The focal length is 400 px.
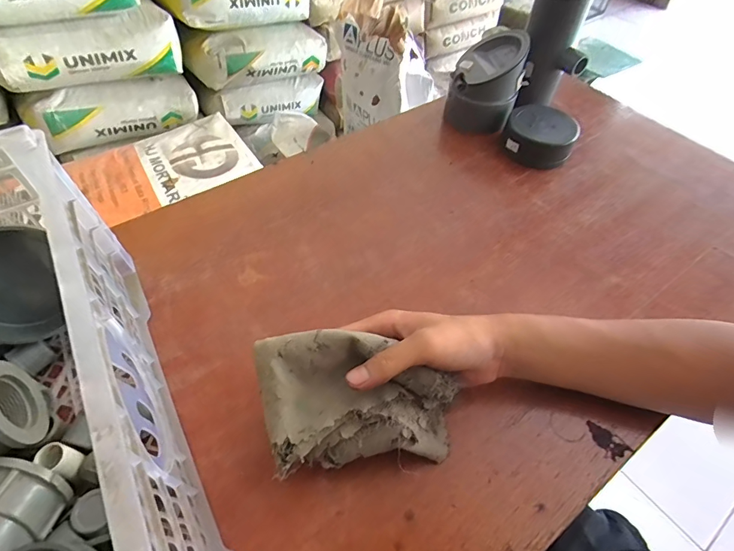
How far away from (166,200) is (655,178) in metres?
0.794

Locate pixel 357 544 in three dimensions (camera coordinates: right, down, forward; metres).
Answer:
(-0.007, 0.190, 0.286)

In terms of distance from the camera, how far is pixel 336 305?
0.402 meters

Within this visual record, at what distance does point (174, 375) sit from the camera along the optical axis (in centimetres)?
35.8

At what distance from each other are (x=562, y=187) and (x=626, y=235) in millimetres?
93

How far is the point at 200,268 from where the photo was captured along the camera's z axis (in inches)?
16.86

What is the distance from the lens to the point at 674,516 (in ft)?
2.892

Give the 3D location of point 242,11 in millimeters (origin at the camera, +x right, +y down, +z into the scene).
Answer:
(-289, -612, 937)

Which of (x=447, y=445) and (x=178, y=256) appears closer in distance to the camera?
(x=447, y=445)

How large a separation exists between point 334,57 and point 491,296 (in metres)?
1.022

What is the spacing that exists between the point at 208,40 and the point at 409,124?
0.670m

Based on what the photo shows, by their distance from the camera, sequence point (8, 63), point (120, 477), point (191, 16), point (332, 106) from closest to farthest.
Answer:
point (120, 477) → point (8, 63) → point (191, 16) → point (332, 106)

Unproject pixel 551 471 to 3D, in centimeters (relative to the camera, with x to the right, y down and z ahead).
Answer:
(14.4, 15.3, 31.6)

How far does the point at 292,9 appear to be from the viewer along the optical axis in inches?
39.47

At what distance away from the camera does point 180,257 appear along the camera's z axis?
0.437 meters

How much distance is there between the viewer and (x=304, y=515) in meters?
0.296

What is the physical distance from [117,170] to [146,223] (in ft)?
1.468

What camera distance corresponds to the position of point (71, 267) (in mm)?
241

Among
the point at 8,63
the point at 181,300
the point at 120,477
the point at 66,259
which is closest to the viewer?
the point at 120,477

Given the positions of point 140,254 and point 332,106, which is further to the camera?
point 332,106

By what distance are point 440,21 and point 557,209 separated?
46.55 inches

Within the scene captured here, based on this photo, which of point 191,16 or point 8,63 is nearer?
point 8,63

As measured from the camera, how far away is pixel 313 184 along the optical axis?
1.648ft
